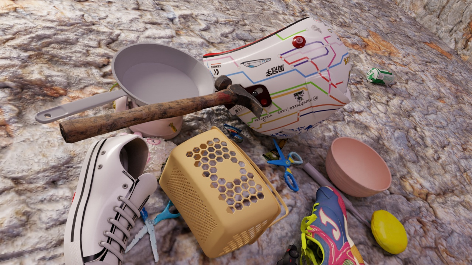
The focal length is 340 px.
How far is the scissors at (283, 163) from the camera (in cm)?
73.2
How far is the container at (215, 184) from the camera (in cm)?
56.5
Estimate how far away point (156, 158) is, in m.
0.585
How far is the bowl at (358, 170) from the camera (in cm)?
77.0
